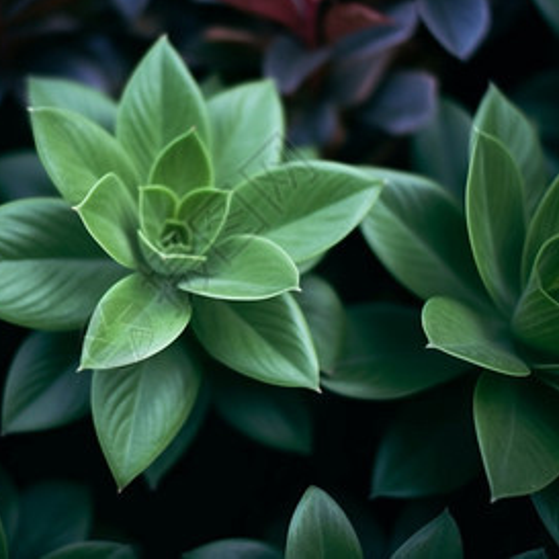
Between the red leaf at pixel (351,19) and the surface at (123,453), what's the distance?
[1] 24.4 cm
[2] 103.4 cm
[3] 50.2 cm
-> [1] 24.4 cm
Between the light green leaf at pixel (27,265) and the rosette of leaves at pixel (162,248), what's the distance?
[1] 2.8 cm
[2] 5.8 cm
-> [2] 5.8 cm
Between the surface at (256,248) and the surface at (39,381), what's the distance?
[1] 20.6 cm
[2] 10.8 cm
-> [2] 10.8 cm
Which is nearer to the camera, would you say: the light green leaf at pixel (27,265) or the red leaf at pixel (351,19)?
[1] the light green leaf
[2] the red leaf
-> [1] the light green leaf
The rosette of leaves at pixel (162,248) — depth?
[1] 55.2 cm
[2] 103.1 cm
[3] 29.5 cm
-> [1] 55.2 cm
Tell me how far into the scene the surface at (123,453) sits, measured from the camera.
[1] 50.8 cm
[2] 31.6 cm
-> [1] 50.8 cm
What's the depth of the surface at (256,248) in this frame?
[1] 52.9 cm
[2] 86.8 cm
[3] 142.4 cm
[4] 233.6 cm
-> [1] 52.9 cm
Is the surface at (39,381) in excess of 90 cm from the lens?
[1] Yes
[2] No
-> [2] No
